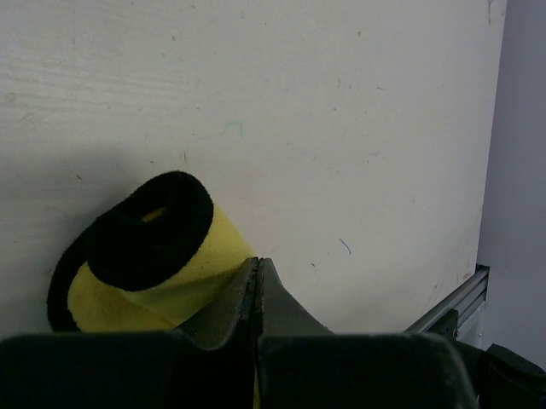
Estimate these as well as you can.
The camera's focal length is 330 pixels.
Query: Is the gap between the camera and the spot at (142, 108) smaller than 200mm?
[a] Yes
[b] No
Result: [a] Yes
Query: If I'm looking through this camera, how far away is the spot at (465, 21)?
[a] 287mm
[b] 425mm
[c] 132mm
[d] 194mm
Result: [b] 425mm
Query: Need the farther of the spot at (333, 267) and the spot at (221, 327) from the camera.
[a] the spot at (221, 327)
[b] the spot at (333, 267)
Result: [b] the spot at (333, 267)
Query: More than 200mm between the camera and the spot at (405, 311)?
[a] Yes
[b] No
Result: [a] Yes
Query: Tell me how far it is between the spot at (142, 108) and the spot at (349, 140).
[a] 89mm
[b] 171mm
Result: [b] 171mm
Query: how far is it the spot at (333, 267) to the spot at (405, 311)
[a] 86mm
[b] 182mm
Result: [b] 182mm
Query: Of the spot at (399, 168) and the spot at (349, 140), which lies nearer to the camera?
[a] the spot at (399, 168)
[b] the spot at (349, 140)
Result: [b] the spot at (349, 140)
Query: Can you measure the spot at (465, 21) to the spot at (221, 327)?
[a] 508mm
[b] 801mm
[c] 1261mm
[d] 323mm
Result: [a] 508mm
